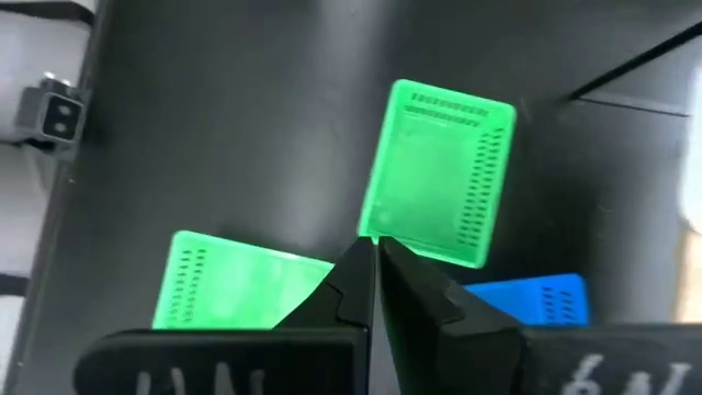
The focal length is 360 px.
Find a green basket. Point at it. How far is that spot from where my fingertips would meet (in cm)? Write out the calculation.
Where the fingertips would meet: at (383, 259), depth ≈ 10.9 cm
Green basket: at (434, 187), depth ≈ 37.6 cm
Forward = object depth − fingertip depth = 37.6 − 10.9 = 26.7 cm
Right of the fingertips ≈ 8.0 cm
Down from the fingertips ≈ -3.1 cm
Straight-line distance = √(forward² + right² + down²) = √(26.7² + 8.0² + (-3.1)²) = 28.0 cm
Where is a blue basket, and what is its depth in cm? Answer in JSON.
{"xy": [544, 301], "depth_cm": 32.6}
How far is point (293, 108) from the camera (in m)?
0.39
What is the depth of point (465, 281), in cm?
36.9
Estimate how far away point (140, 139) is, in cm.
38.5
